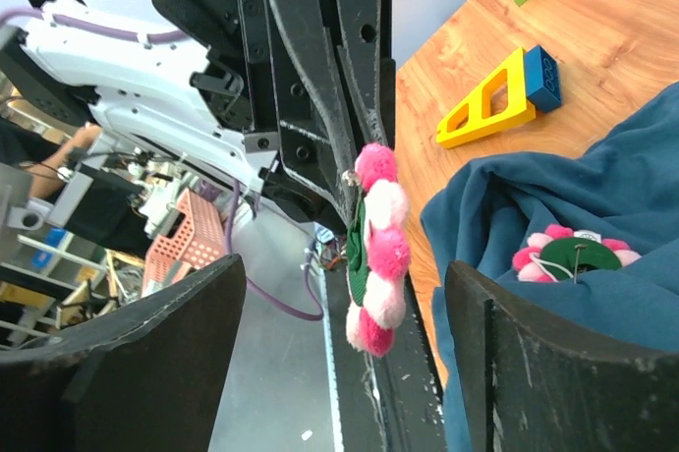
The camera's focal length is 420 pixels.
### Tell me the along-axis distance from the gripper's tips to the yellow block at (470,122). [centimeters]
Roughly 29 cm.

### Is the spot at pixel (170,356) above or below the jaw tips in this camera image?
The spot at pixel (170,356) appears below the jaw tips in the camera image.

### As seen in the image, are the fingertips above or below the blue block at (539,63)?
The fingertips appear below the blue block at (539,63) in the image.

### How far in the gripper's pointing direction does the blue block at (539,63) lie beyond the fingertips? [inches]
Approximately 12 in.

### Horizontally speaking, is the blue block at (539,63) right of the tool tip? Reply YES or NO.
YES.

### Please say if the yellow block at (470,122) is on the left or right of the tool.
For the yellow block at (470,122), it's right.

